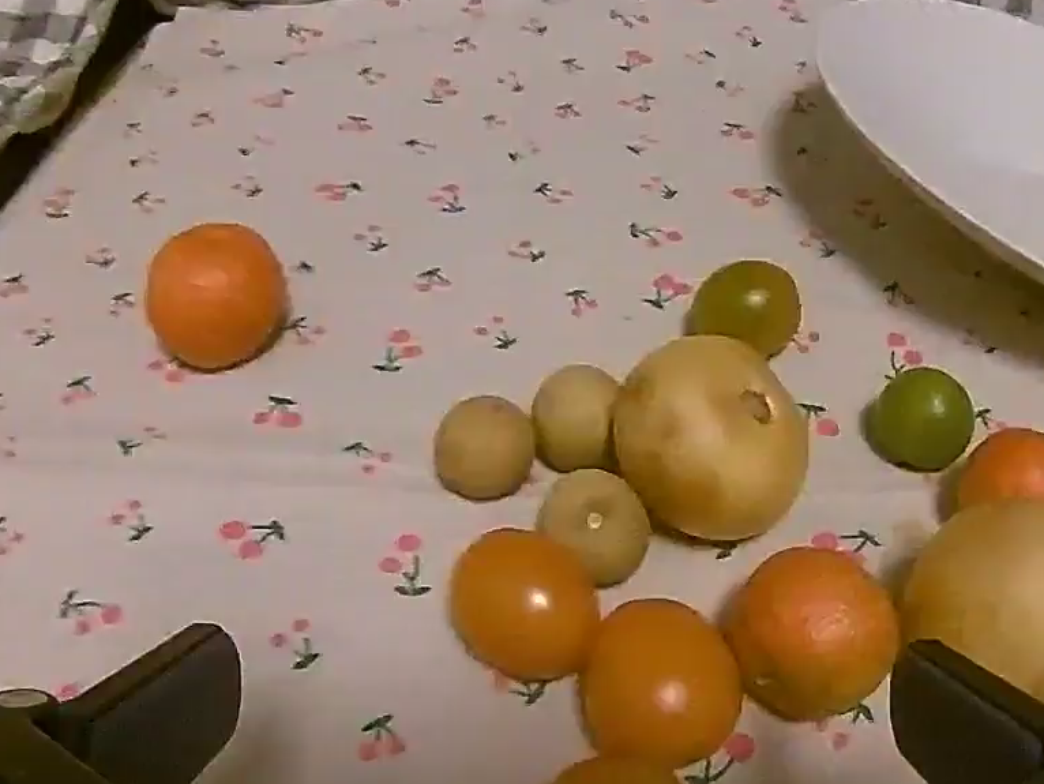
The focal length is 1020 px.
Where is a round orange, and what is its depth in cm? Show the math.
Position in the image: (660, 678)
Opposite edges: (584, 665), (741, 699)
Span in the image = √((741 - 584)² + (699 - 665)²) = 161 px
Real span ≈ 3.3 cm
Depth = focal length × real span / span in the image = 1020 × 3.3 / 161 = 20.9 cm
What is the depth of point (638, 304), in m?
0.311
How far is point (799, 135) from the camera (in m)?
0.384
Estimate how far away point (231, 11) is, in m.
0.455
